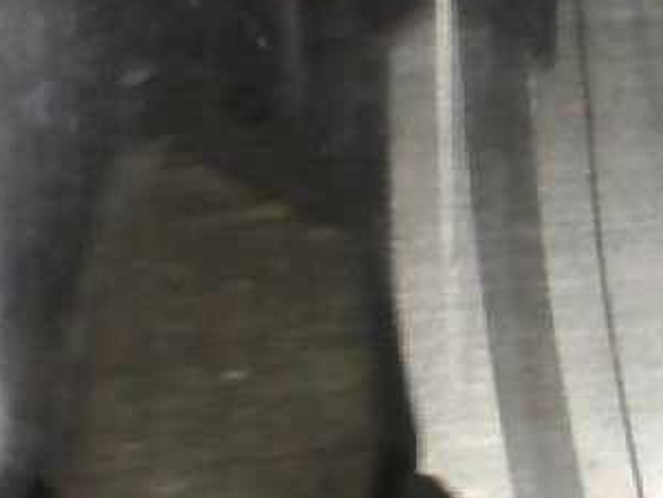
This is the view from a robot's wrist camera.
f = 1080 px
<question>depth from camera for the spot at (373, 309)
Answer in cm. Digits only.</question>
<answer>12.2</answer>
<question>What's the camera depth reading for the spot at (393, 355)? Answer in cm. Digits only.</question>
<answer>12.5</answer>
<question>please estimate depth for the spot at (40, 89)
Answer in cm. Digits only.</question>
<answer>10.7</answer>
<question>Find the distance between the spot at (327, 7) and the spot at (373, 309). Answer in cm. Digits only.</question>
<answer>3.4</answer>
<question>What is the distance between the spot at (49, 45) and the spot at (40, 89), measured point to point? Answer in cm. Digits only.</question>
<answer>0.4</answer>
